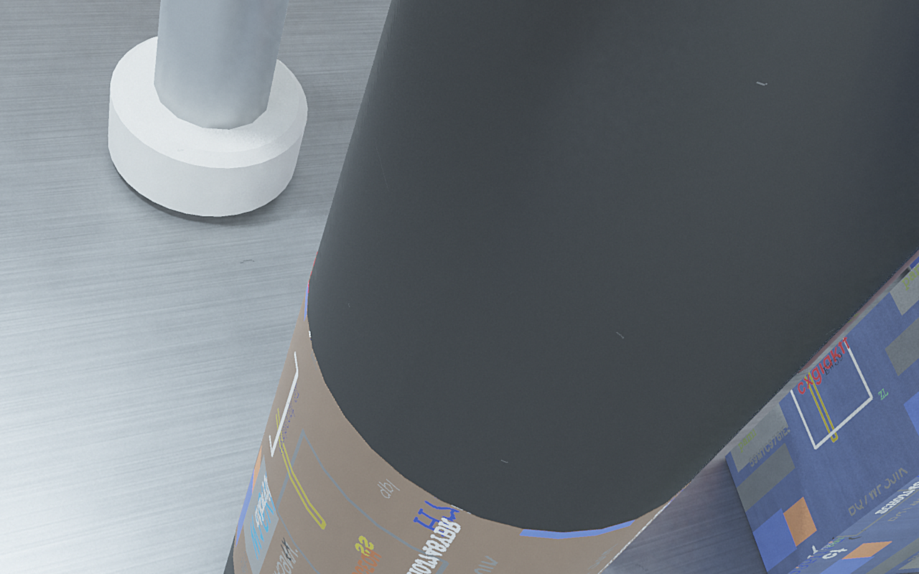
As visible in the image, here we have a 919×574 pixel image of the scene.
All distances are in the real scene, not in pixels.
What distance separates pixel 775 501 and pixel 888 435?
64 millimetres

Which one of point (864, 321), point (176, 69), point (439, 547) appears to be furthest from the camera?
point (176, 69)

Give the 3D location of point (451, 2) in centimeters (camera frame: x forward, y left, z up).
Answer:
(13.5, 0.1, 3.6)

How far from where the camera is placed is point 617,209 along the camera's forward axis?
12.7 centimetres

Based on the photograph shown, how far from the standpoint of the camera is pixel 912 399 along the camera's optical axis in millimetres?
316

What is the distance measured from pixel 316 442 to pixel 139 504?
0.151 m

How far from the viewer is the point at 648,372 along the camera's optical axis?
0.148 metres

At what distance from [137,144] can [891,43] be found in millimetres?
310

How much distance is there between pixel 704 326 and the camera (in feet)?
0.457

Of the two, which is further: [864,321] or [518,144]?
[864,321]

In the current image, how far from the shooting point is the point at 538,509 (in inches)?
7.11

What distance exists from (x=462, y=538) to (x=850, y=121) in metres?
0.105

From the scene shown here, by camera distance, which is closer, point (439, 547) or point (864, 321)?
point (439, 547)

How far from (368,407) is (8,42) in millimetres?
322

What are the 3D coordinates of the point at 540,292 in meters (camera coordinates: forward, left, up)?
(0.141, -0.011, -0.001)

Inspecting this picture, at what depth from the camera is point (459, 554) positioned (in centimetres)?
19.7

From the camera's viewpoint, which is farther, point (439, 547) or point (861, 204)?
point (439, 547)

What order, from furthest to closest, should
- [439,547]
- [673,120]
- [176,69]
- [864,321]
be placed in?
[176,69]
[864,321]
[439,547]
[673,120]

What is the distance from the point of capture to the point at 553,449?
16.6 centimetres

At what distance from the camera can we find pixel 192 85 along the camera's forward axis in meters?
0.371

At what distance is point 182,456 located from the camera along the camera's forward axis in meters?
0.344

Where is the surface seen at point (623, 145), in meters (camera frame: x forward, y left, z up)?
(0.124, -0.019, 0.017)

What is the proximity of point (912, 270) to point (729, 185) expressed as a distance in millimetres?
219
